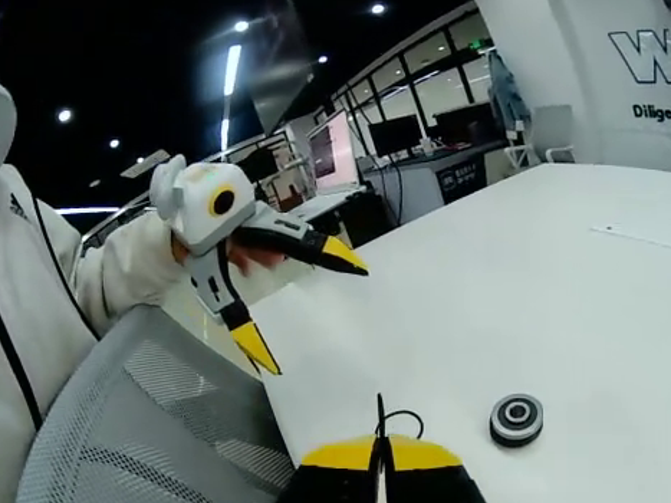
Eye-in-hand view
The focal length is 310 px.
1. I want the one farther from the camera, the spot at x=546, y=332 or the spot at x=500, y=276.
spot at x=500, y=276
2. I want the one farther from the camera, the spot at x=249, y=250 or the spot at x=237, y=124.
spot at x=237, y=124
3. I want the one farther from the camera, the spot at x=535, y=385 or the spot at x=469, y=246.
spot at x=469, y=246
4. Tell me how far into the scene the spot at x=403, y=214 sits, measured from the camera. (in cm) A rough figure will do. Just the number.
266
5. How far is it from the spot at x=403, y=214 over to the spot at x=237, y=124 (cm)? A rough figure will do. Just the number.
398
